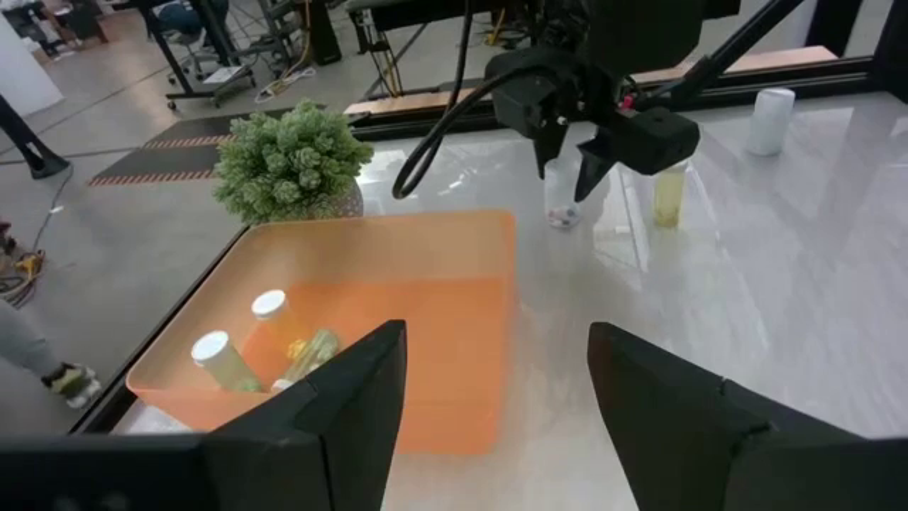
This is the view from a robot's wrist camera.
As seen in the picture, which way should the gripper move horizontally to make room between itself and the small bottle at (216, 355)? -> right
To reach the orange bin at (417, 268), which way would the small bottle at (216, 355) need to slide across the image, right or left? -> right
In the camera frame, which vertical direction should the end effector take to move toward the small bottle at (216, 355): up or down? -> down
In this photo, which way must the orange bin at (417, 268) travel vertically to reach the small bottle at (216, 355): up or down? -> down
